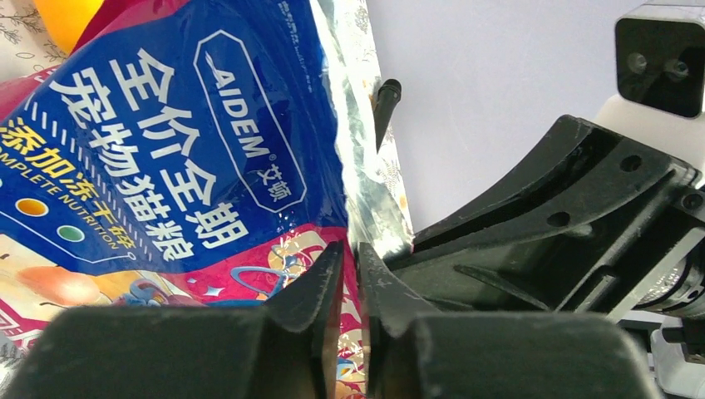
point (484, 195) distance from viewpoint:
18 cm
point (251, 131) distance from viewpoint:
15 cm
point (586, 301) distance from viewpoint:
15 cm
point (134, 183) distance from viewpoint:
16 cm
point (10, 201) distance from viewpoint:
16 cm
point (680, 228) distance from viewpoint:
14 cm
